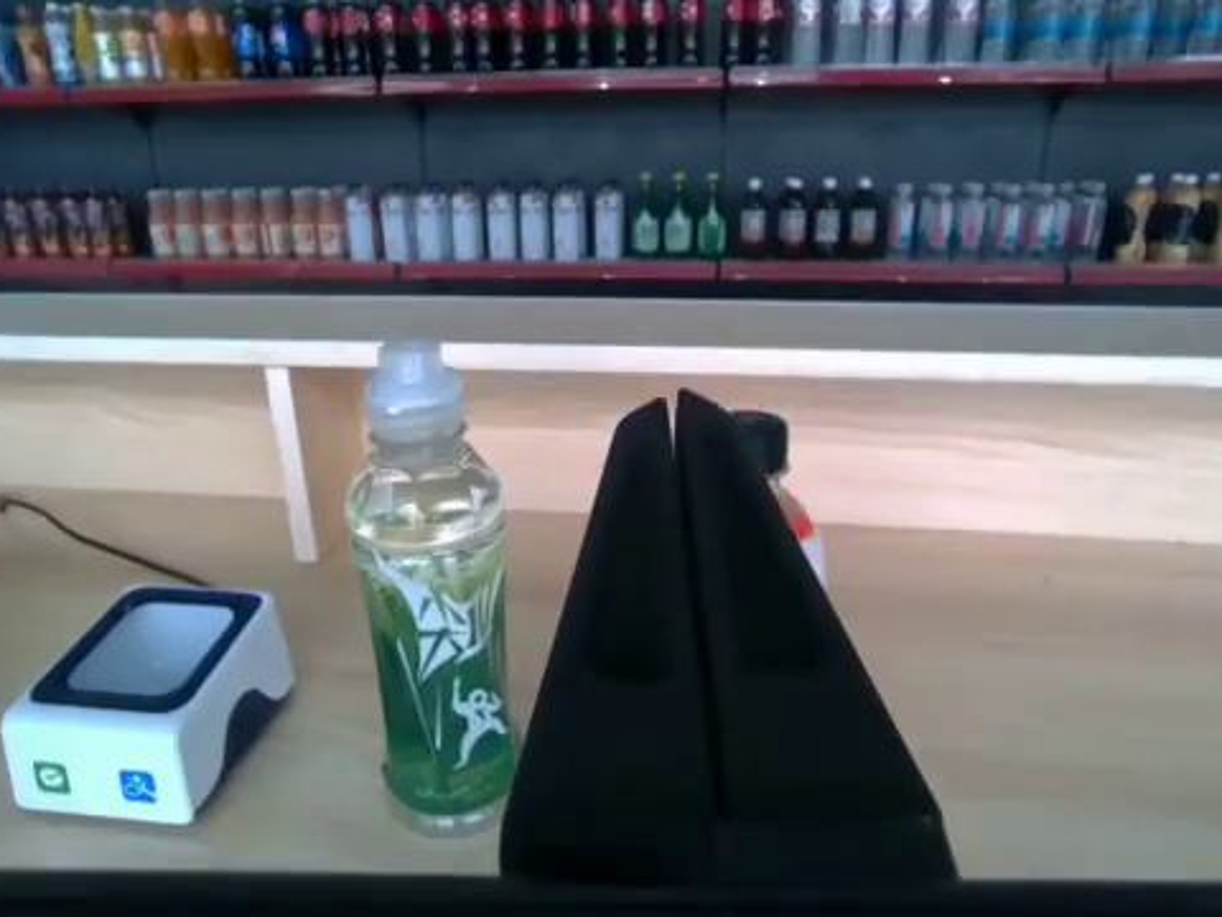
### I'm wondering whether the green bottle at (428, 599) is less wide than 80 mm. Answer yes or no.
yes

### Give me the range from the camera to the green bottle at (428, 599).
29.9 cm

